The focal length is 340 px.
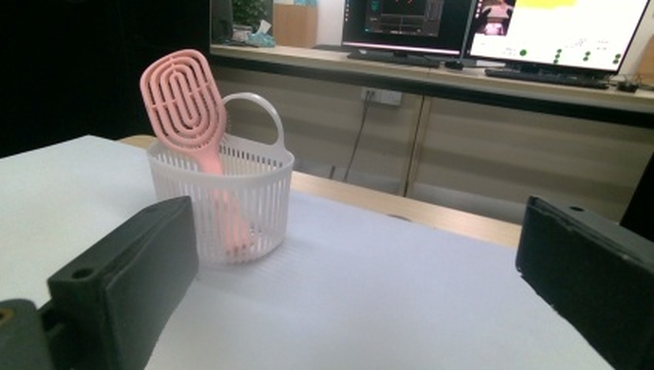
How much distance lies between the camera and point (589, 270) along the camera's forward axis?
0.07 metres

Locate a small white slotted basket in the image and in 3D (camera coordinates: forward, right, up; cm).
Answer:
(222,198), at (27.1, -8.4, -1.1)

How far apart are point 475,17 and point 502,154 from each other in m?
0.64

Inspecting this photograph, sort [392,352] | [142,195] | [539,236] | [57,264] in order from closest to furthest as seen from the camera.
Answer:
[539,236], [392,352], [57,264], [142,195]

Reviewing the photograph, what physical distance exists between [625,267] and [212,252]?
0.29 meters

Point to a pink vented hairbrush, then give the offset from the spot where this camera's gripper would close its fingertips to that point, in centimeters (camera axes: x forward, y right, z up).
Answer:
(184, 105), offset (22.2, -15.1, 8.6)

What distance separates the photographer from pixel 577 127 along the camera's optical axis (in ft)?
3.98

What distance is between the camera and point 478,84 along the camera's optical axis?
3.566 feet

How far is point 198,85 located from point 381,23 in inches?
61.25

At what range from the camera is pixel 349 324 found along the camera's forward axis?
25.6cm

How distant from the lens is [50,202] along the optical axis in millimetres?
385

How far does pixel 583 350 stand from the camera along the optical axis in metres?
0.25

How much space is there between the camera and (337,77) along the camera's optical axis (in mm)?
1144

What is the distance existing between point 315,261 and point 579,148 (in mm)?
1334

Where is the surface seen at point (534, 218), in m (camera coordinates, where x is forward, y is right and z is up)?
(0.084, 0.052, -0.009)

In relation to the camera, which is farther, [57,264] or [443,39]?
[443,39]

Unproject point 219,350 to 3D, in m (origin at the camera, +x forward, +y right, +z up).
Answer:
(0.229, -0.073, -0.114)

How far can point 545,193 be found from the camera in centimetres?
134.5

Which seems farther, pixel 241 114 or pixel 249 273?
pixel 241 114
